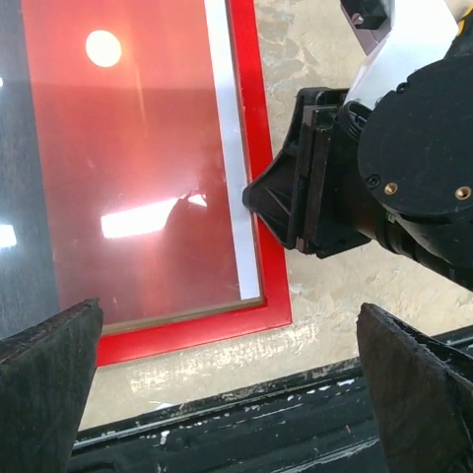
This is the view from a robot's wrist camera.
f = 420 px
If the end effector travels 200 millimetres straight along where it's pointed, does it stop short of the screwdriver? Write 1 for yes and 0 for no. 1
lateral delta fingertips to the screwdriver right 226 millimetres
